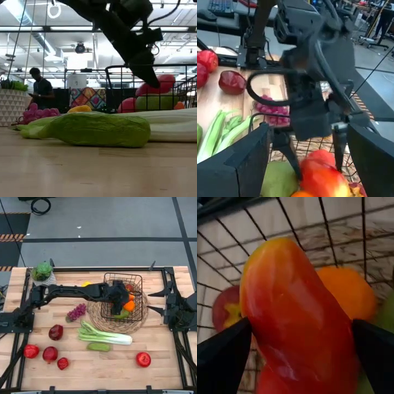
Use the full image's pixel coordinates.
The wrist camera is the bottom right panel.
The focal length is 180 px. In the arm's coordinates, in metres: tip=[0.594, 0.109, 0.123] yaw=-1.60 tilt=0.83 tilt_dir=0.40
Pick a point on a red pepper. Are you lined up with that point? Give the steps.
Red pepper: at (295, 315)
Going straight down, the gripper lands at: (304, 328)
Error right in the image ≈ 0.003 m
Error up in the image ≈ 0.003 m
Image right, in the arm's axes = (cos(yaw), sin(yaw)) = (cos(-1.60), sin(-1.60)) = (-0.029, -1.000)
Image up, in the arm's axes = (-sin(yaw), cos(yaw)) = (1.000, -0.029)
Move = error right * image right + error up * image up = 0.003 * (-0.029, -1.000) + 0.003 * (1.000, -0.029) = (0.003, -0.003) m
New position = tip + move = (0.594, 0.109) + (0.003, -0.003) = (0.597, 0.106) m
Length of the move = sqrt(0.003^2 + (-0.003)^2) = 0.004 m
Lined up (within 0.02 m)? 0.004 < 0.02, so yes
